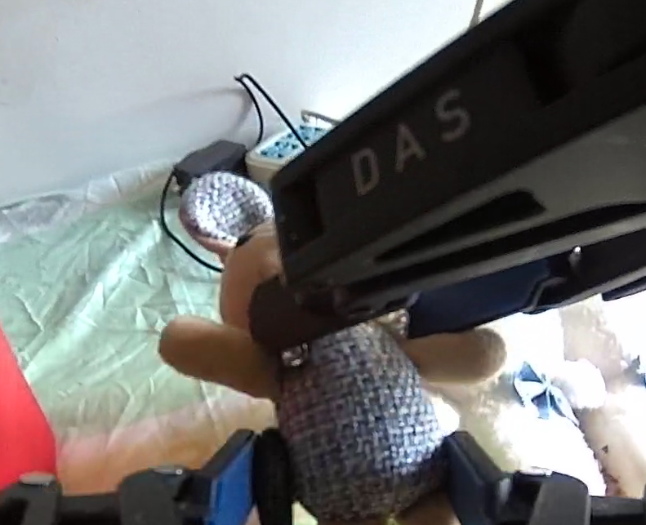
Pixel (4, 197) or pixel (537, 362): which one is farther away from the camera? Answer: Pixel (4, 197).
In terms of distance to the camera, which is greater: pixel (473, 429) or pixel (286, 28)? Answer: Pixel (286, 28).
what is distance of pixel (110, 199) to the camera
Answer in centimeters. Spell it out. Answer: Fifty-seven centimetres.
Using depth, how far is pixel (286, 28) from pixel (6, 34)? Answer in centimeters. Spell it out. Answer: Twenty-eight centimetres.
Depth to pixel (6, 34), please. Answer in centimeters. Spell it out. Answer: Fifty-one centimetres.
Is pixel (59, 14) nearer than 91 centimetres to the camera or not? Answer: Yep.
